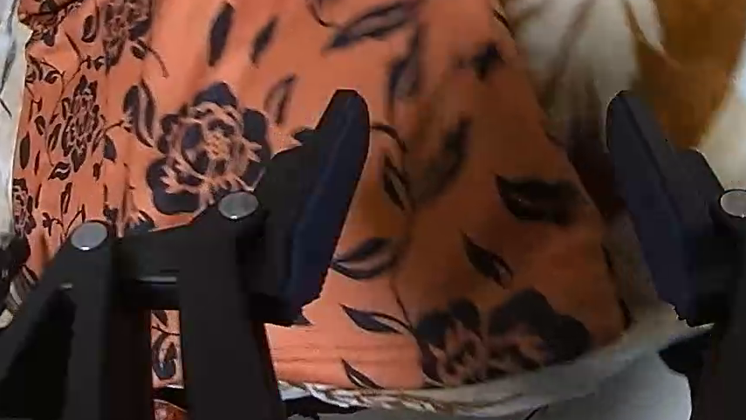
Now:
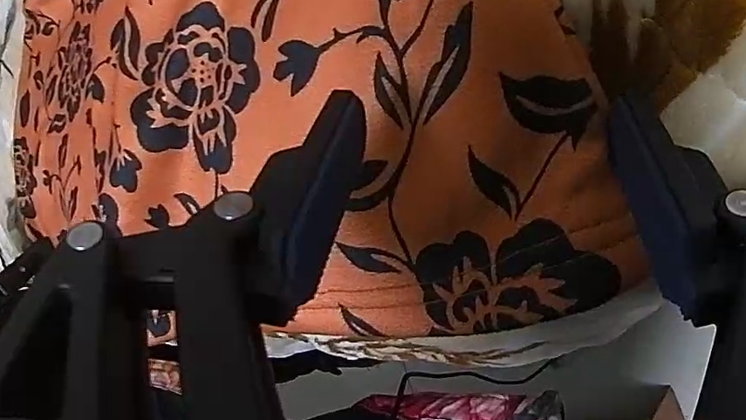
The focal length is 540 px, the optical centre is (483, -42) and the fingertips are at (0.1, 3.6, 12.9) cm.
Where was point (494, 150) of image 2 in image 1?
[486, 233]
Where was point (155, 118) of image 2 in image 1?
[170, 184]
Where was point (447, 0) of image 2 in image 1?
[447, 107]
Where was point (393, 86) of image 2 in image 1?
[397, 177]
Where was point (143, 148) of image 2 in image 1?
[157, 210]
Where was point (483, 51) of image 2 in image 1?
[479, 153]
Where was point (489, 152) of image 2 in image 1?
[482, 235]
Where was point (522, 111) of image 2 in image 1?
[512, 203]
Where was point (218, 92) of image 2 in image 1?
[231, 166]
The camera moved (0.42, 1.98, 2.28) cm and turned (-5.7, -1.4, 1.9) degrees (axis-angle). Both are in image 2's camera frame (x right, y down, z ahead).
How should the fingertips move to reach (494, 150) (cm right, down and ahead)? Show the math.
Same point in image 1: (486, 233)
Lens distortion: too large to triangulate
Depth ≈ 13.7 cm
Right of the camera ≈ 0.3 cm
Down from the camera ≈ 5.1 cm
Offset = (right, down, depth) - fingertips = (0.3, 5.1, 13.7) - (0.1, 3.6, 12.9) = (0.2, 1.5, 0.8) cm
Between the fingers? maybe
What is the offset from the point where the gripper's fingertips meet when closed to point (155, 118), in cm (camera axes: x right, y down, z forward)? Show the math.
Same point in image 1: (170, 184)
Lens distortion: too large to triangulate
Depth ≈ 19.3 cm
Right of the camera ≈ -14.1 cm
Down from the camera ≈ 6.9 cm
Offset = (right, down, depth) - fingertips = (-14.1, 6.9, 19.3) - (0.1, 3.6, 12.9) = (-14.2, 3.3, 6.4) cm
Between the fingers? no
